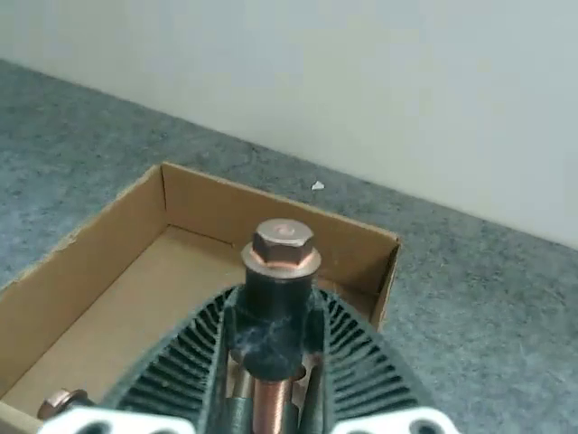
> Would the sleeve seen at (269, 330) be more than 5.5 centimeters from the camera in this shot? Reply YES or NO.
YES
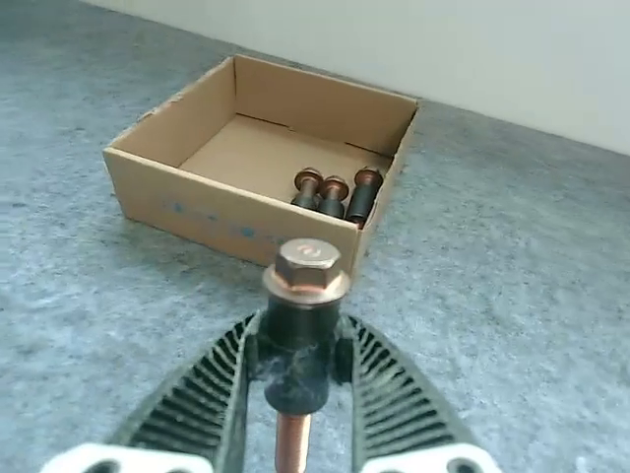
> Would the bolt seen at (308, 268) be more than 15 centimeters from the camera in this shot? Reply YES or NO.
NO
